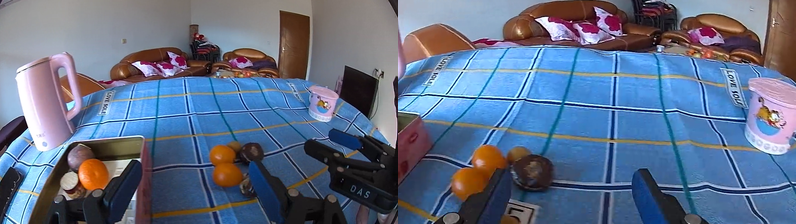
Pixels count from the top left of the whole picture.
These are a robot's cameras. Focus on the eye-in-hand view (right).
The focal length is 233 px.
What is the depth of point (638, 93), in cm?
36.8
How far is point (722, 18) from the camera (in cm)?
284.1
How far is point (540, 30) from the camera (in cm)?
233.5
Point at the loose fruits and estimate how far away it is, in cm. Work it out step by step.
Position in the image: (533, 172)
Edge pixels: (532, 153), (532, 191)
Span in pixels = 191 − 153 = 38 px
Actual span ≈ 3.6 cm
Distance from the camera = focal length × actual span ÷ span in pixels = 233 × 3.6 ÷ 38 = 22.1 cm
